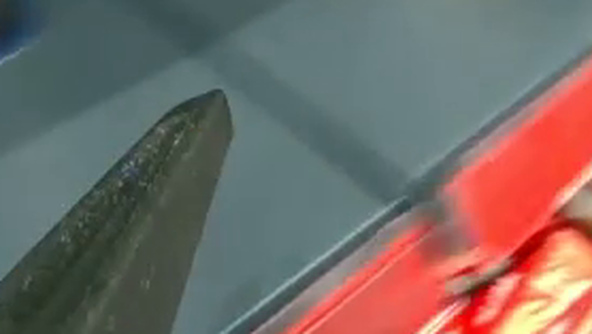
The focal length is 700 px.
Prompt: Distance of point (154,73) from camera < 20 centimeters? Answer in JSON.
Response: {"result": false}

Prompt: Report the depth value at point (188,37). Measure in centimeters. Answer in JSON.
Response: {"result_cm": 30.6}

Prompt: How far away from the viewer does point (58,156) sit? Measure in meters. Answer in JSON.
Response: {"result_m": 0.273}

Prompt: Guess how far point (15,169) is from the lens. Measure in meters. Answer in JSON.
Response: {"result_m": 0.273}

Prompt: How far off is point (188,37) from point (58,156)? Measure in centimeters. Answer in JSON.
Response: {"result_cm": 7.2}

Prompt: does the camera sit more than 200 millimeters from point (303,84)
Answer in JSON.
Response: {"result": true}

